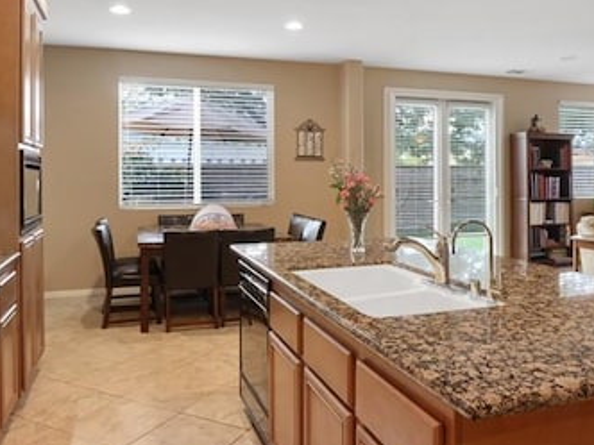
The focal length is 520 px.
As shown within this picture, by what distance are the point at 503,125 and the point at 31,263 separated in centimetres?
617

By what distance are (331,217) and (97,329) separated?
9.73 feet

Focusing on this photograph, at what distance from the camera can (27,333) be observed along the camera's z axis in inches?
120

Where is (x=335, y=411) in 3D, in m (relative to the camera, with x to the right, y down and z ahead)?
(0.12, 0.58, 1.68)

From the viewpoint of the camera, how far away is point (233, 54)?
563 cm

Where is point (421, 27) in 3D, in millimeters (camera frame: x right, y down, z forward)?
(1144, -1799, 4641)

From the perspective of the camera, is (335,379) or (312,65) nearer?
(335,379)

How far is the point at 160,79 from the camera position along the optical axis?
18.2 feet

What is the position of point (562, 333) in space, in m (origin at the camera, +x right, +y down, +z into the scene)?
(0.68, 0.28, 1.38)

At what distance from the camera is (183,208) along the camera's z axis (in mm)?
5737

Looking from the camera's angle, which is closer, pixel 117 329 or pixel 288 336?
pixel 288 336

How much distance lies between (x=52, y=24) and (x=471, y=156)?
5.33 meters

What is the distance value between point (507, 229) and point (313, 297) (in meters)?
6.13

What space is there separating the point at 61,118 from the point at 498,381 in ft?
17.2

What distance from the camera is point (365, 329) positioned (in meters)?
1.42

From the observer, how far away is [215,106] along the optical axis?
19.0 feet

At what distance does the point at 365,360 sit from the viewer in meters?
1.50

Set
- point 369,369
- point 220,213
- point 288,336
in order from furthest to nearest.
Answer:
point 220,213 > point 288,336 > point 369,369

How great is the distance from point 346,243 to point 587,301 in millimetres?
1520

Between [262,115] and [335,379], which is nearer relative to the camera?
[335,379]

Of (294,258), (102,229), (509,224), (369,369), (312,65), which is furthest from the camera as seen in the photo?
(509,224)

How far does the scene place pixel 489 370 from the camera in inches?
44.7

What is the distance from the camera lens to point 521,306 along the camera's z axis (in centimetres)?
165
